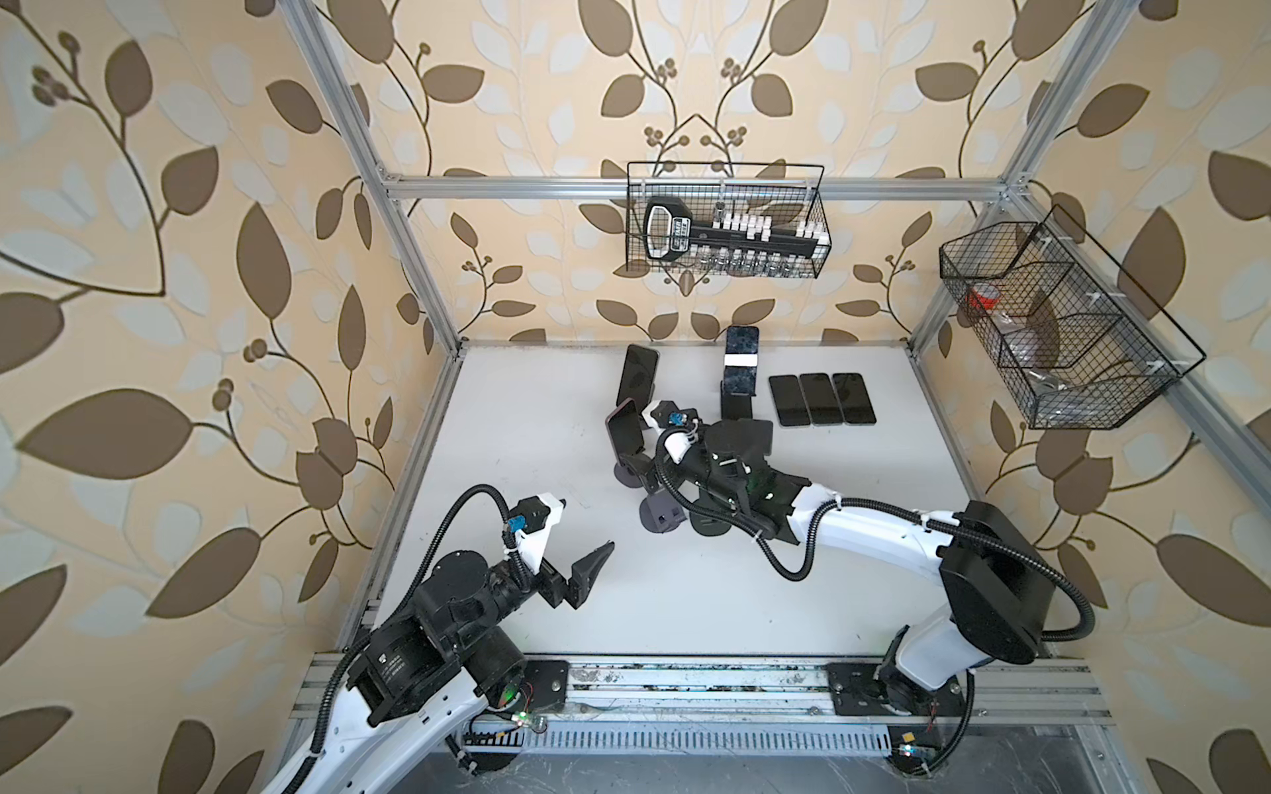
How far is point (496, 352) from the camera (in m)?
1.22
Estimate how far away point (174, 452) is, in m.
0.56
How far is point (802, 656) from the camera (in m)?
0.79
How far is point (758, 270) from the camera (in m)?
0.91
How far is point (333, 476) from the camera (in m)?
0.84
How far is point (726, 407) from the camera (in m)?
1.10
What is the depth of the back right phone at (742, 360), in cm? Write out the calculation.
Opposite edges: (739, 396), (744, 324)
Real size ≈ 15.4 cm
Size in the image = √((744 - 739)² + (396 - 324)²) = 72 px
Focal length ≈ 490 px
Depth = focal length × real size / size in the image = 490 × 15.4 / 72 = 104.8 cm
